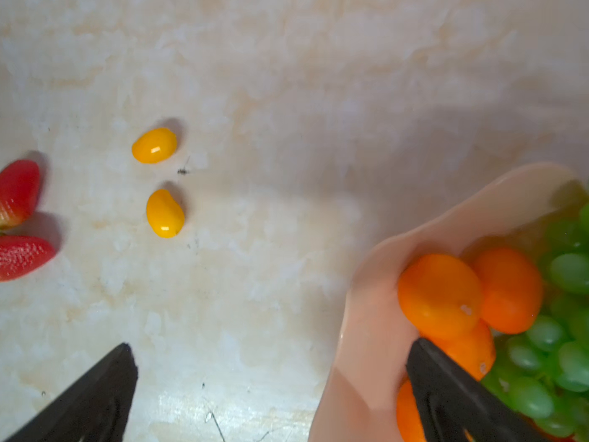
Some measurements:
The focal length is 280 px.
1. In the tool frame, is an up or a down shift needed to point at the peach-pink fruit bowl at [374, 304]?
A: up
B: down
B
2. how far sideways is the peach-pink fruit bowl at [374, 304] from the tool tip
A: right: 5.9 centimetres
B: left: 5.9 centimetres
A
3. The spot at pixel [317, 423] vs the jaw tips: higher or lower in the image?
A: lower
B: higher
A
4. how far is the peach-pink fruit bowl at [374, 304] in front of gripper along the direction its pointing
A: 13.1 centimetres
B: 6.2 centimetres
B
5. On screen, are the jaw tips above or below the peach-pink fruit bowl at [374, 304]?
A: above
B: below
B
